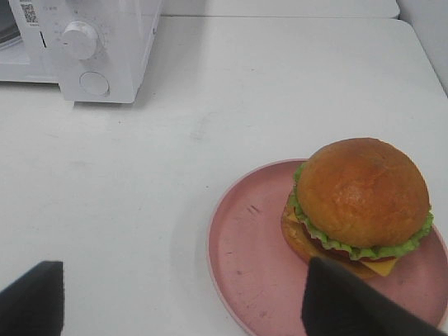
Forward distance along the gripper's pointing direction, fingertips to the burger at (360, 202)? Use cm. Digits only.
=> 18.6
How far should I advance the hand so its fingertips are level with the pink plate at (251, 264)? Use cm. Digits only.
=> 23.4
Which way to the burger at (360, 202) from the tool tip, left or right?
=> right
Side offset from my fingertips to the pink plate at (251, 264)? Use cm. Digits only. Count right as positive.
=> 6.8
